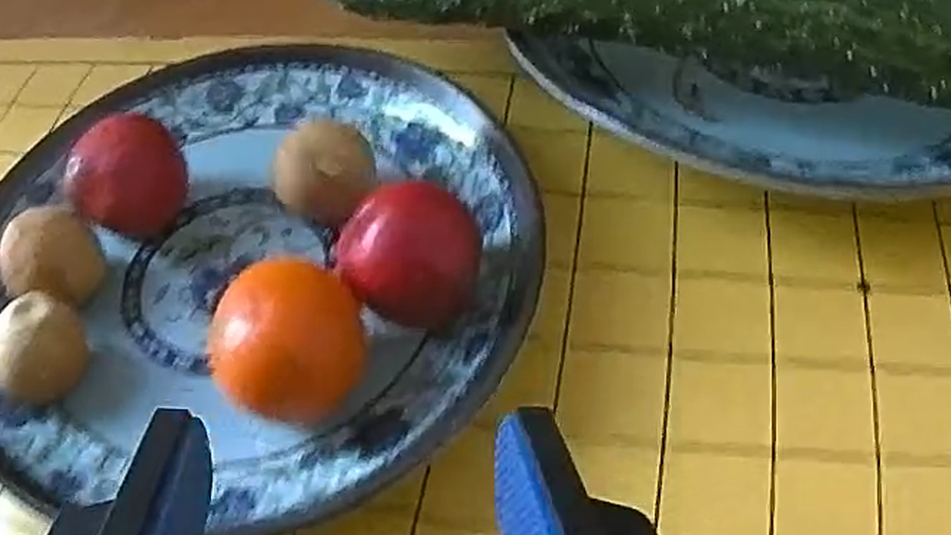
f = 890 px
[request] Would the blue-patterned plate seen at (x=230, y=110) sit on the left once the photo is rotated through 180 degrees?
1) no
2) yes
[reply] 1) no
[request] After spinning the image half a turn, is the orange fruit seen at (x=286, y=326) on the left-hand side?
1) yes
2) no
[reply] 2) no
